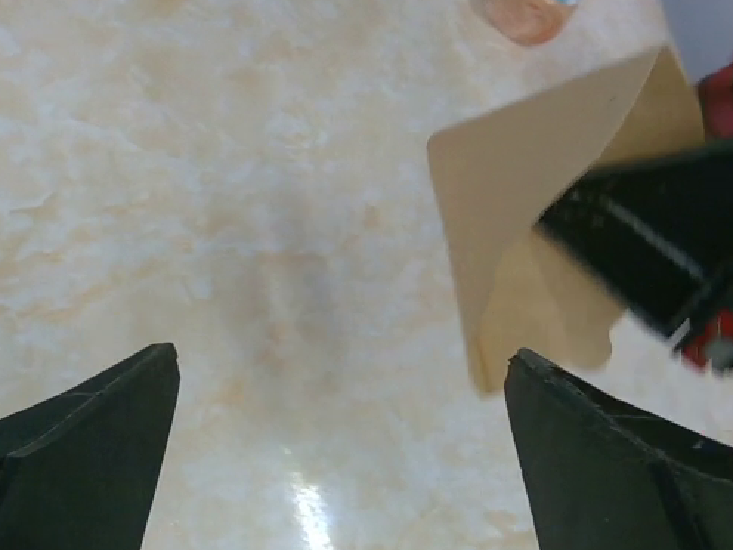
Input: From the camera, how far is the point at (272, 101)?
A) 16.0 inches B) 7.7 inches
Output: A) 16.0 inches
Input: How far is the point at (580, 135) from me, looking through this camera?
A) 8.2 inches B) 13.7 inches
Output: A) 8.2 inches
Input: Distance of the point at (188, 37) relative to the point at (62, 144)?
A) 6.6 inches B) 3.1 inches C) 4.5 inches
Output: C) 4.5 inches
